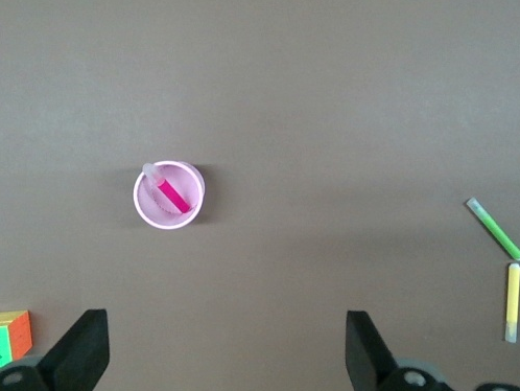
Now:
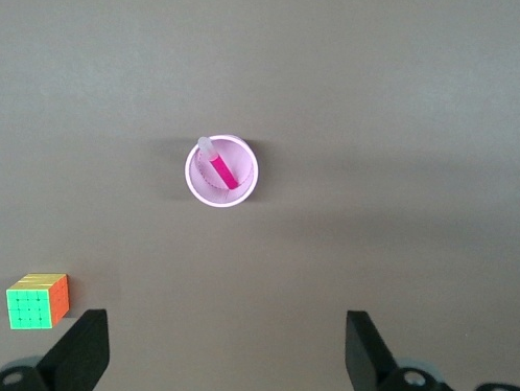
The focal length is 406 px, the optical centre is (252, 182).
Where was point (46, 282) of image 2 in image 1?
[6, 319]
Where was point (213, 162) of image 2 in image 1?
[161, 187]
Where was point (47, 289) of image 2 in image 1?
[7, 325]
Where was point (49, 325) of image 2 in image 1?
[10, 363]
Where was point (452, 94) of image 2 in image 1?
[383, 109]
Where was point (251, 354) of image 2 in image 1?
[217, 376]
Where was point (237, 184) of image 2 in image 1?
[189, 207]
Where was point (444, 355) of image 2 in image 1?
[406, 360]
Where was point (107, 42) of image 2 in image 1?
[57, 83]
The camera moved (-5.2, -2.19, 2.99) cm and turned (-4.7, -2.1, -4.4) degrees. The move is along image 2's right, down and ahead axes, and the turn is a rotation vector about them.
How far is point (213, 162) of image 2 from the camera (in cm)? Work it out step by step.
Match in image 1: (161, 187)
Lens distortion: small
With the camera's turn undone = (161, 187) rotated by (4.7, 2.1, 4.4) degrees = (177, 147)
Parallax in x = 177 - 213 = -36 px
Pixels from centre = 177 - 252 = -75 px
Depth = (focal length · move right - pixels from centre · move ahead) / parallax = (406 · (-5.2) - (-75) · 2.99) / (-36) = (-2111.2 - (-224.25)) / (-36) = -1886.95 / (-36) = 52.4 cm
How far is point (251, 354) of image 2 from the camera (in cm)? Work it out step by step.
Match in image 1: (217, 376)
Lens distortion: small
With the camera's turn undone = (217, 376) rotated by (4.7, 2.1, 4.4) degrees = (220, 334)
Parallax in x = 220 - 251 = -31 px
Pixels from centre = 220 - 252 = -32 px
Depth = (focal length · move right - pixels from centre · move ahead) / parallax = (406 · (-5.2) - (-32) · 2.99) / (-31) = (-2111.2 - (-95.68)) / (-31) = -2015.52 / (-31) = 65.0 cm
